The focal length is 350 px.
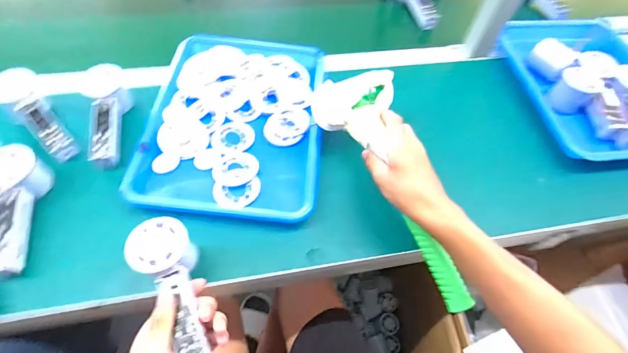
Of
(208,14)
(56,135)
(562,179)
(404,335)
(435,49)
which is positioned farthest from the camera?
(208,14)

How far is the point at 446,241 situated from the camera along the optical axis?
1.260 ft

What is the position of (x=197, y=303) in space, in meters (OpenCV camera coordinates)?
(-0.117, 0.127, 0.353)

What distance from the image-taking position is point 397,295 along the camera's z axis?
39.68 inches

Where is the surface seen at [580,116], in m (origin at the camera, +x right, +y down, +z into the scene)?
(0.448, -0.102, 0.601)

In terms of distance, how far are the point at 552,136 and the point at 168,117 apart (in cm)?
61.3

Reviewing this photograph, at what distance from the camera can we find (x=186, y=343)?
1.079 feet

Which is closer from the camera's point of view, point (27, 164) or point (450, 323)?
point (27, 164)

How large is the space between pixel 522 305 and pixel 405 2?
0.637m

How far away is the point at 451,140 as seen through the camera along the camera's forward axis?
0.721 metres

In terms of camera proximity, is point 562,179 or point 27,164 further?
point 562,179

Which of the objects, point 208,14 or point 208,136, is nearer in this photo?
point 208,136

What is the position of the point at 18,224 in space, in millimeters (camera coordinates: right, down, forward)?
(-353, 57, 416)

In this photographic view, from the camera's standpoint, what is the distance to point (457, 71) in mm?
689

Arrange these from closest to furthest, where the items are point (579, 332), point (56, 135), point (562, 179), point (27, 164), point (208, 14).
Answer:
1. point (579, 332)
2. point (27, 164)
3. point (56, 135)
4. point (562, 179)
5. point (208, 14)

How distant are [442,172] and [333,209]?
355mm

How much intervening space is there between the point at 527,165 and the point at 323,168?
378mm

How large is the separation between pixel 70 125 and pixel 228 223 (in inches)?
10.61

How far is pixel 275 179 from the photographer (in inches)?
19.26

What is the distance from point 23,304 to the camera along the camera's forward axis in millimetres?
412

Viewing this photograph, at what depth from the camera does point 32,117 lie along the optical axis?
0.481 meters

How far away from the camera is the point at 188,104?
0.544m

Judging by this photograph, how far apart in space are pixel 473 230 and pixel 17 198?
533 millimetres
